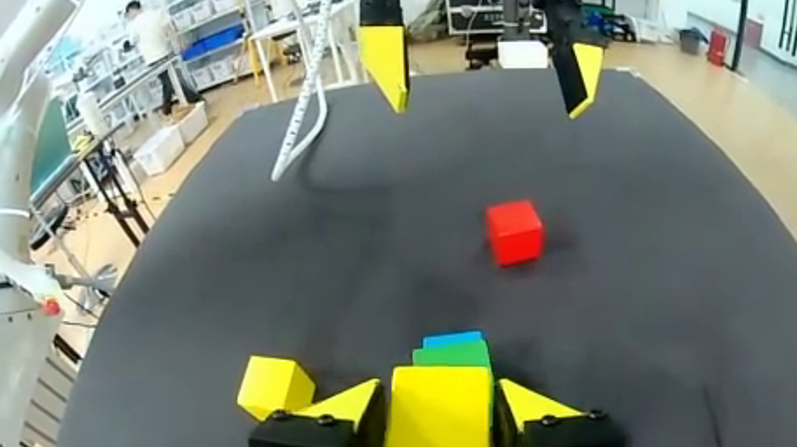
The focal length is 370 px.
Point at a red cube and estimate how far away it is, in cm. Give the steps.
Position in the image: (516, 229)
Endpoints: (509, 204), (522, 261)
Apparent span = sqrt((522 - 509)^2 + (261 - 204)^2) = 58 px
Actual span ≈ 4.0 cm
Distance from the camera = focal length * actual span / apparent span = 370 * 4.0 / 58 = 25.5 cm
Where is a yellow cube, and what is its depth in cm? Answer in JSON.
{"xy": [275, 385], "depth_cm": 16.7}
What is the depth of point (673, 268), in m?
0.233
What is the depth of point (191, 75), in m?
3.382
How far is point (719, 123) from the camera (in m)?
1.958
